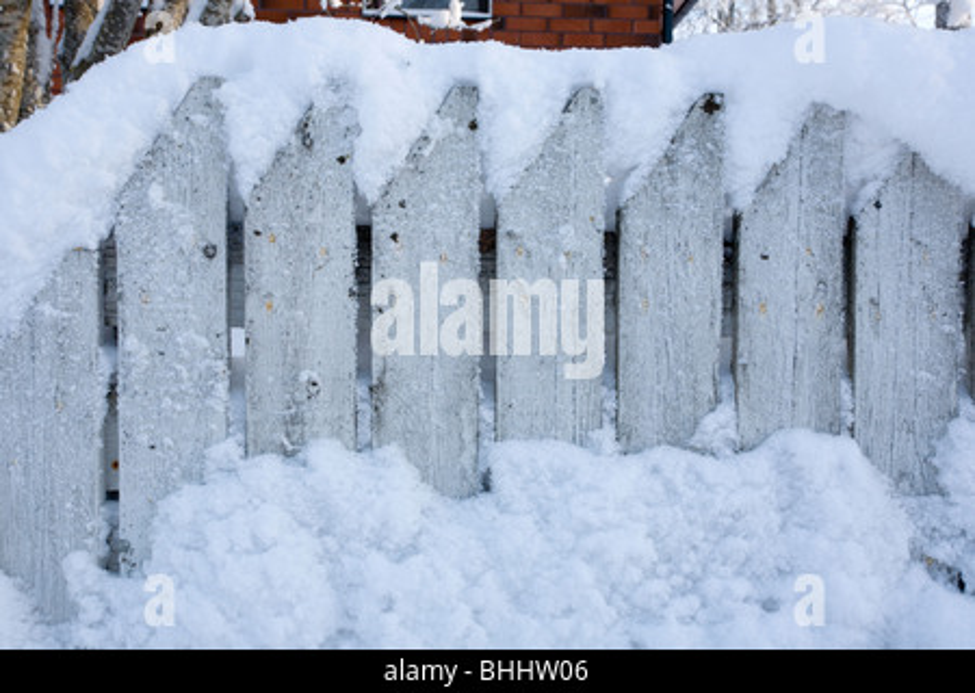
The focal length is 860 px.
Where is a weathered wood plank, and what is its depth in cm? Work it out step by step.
Position in the image: (172, 312)
Edges: (146, 555), (198, 83)
Apparent size = sqrt((198 - 146)^2 + (555 - 83)^2) = 475 px
Physical size: about 42.0 cm
Distance from the camera = focal length * physical size / apparent size = 860 * 42.0 / 475 = 76.0 cm
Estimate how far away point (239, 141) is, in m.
0.75
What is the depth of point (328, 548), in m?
0.74
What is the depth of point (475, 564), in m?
0.74
